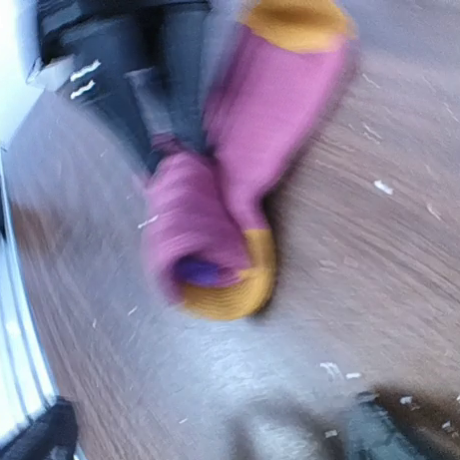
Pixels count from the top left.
Q1. To center the gripper's aim on the sock at (241, 170), which vertical direction in the camera picture?
A1. up

Q2. Tell me how far into the scene the sock at (241, 170) sits, measured from the camera. [centimetres] No need to be exact. Number only.
A2. 15

Q3. Operator check: the sock at (241, 170) left or right of TCP?
A3. right

